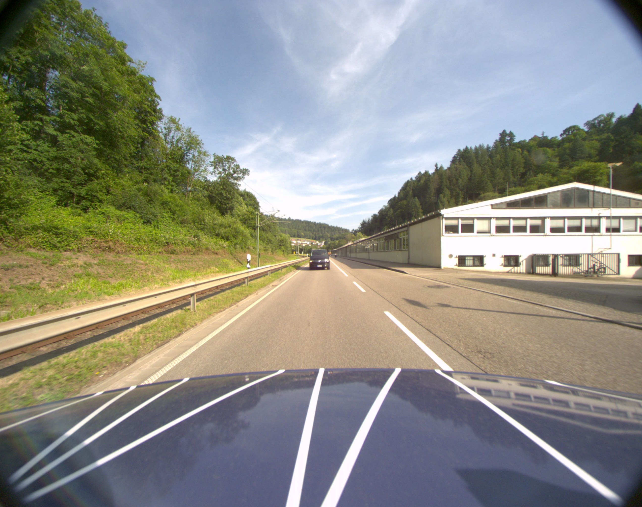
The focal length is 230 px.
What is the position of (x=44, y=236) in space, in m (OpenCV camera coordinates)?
(-14.25, -1.00, 11.56)

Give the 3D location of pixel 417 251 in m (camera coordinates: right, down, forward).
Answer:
(9.04, -0.39, 21.33)

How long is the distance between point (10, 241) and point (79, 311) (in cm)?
591

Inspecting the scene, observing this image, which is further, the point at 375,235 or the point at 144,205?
the point at 375,235

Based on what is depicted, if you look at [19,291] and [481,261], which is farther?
[481,261]

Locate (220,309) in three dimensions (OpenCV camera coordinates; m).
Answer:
(-2.90, 1.52, 6.42)

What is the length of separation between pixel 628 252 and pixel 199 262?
3570 centimetres

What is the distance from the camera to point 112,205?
22528 millimetres

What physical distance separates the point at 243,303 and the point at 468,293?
794 centimetres

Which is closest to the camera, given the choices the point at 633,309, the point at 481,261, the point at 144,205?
the point at 633,309

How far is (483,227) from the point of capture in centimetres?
1698

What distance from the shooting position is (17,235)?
10363 mm

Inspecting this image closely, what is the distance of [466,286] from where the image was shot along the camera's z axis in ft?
31.6

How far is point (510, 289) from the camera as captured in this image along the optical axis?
28.4 ft

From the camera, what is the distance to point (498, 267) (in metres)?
17.0

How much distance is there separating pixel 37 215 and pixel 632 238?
43826 mm

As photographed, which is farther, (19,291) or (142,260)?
(142,260)

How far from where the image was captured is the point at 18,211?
36.6 ft

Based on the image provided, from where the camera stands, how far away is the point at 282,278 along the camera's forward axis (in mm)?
14410

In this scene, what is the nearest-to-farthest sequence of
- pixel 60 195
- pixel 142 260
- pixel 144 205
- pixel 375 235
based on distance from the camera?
pixel 142 260 → pixel 60 195 → pixel 144 205 → pixel 375 235

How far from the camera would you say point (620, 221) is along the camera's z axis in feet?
55.4

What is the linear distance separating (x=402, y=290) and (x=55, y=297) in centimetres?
1382

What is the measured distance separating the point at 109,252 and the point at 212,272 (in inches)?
291
